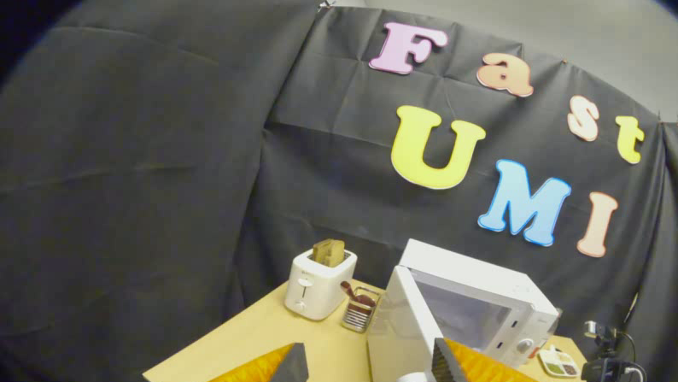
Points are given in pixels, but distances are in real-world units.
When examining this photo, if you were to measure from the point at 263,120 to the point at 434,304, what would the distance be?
0.95 meters

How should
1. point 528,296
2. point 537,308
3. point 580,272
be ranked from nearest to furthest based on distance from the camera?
point 537,308 → point 528,296 → point 580,272

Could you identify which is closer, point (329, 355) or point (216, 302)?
point (329, 355)

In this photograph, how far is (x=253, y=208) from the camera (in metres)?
1.09

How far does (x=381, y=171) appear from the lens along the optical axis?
1036mm

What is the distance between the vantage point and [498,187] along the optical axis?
0.96m

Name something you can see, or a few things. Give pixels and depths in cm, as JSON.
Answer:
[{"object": "toaster", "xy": [318, 284], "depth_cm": 65.8}, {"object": "small cup holder", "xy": [358, 311], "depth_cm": 66.0}]

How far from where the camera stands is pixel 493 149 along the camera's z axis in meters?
0.97

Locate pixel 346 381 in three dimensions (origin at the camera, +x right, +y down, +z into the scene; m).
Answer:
(0.002, 0.458, 0.450)

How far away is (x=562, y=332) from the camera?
31.41 inches

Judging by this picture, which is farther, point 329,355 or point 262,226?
point 262,226

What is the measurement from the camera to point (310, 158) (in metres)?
1.08

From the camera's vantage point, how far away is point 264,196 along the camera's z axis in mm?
1080

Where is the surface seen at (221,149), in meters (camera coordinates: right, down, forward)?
(-0.407, -0.175, 0.879)

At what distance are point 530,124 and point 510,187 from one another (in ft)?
1.11

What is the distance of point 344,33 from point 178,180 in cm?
99.6

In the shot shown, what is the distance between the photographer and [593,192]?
0.82 metres

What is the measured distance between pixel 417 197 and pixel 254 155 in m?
0.67
